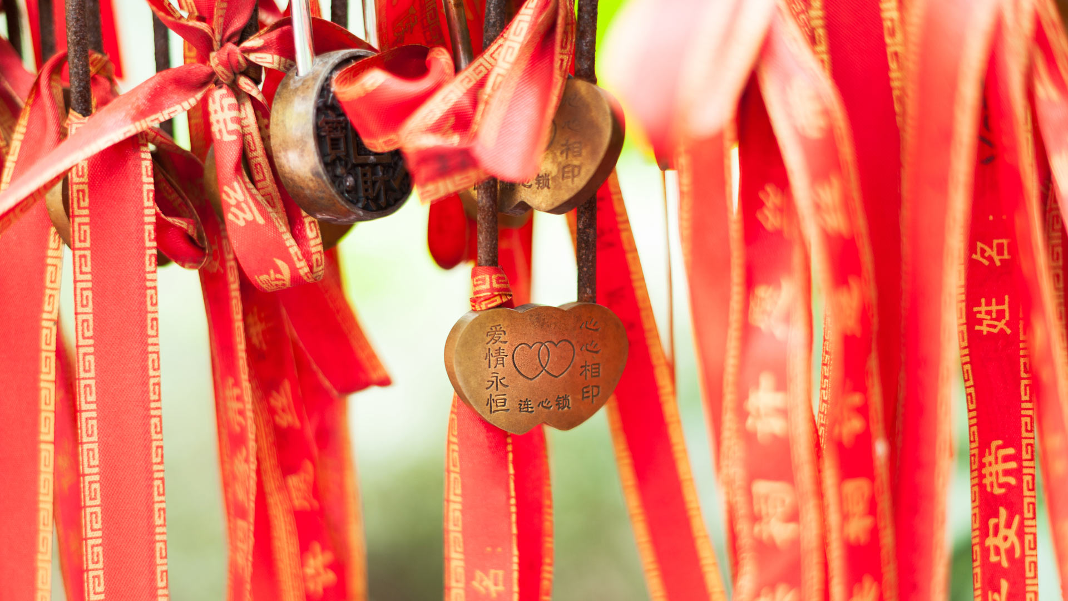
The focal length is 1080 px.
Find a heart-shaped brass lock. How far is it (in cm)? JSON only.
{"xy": [537, 363], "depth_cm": 35.0}
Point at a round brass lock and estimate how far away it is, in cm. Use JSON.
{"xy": [330, 150], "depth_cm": 34.7}
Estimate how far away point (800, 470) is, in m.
0.317
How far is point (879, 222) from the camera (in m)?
0.341
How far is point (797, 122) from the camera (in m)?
0.304
